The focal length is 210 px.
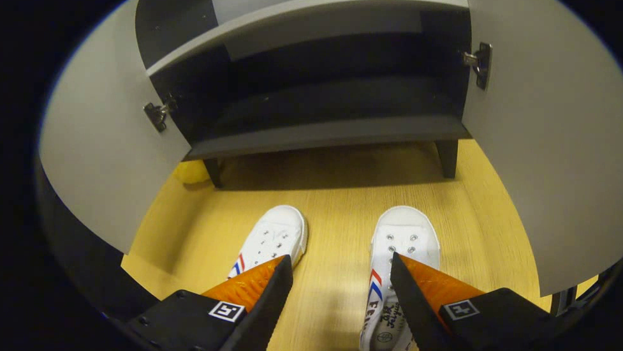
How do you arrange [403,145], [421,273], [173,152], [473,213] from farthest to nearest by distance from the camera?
1. [403,145]
2. [173,152]
3. [473,213]
4. [421,273]

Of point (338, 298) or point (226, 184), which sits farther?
point (226, 184)

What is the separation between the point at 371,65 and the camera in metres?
0.403

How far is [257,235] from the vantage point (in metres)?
0.262

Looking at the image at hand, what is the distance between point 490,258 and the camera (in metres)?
0.175

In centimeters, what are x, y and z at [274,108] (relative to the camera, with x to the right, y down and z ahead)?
(-7.5, -14.6, 37.5)

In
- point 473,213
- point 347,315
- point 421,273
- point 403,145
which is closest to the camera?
point 421,273

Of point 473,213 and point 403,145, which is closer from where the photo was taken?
point 473,213

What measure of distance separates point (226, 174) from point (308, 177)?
0.667ft

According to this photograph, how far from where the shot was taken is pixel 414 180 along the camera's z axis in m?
0.309

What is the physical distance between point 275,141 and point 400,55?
0.386 metres

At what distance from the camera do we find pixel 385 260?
0.649ft

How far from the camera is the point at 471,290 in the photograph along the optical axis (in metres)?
0.068

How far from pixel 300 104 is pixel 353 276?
334 mm

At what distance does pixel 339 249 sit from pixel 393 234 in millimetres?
79

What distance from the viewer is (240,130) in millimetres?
337

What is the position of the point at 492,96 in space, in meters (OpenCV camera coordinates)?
(0.171, -0.089, 0.123)

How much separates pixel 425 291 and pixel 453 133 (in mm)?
217

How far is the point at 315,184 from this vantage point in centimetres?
35.5

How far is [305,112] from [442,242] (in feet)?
1.029

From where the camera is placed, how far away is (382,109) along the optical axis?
28.3 cm

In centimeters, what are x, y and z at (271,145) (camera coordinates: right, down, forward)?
(-5.7, -4.6, 27.9)

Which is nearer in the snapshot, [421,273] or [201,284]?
[421,273]
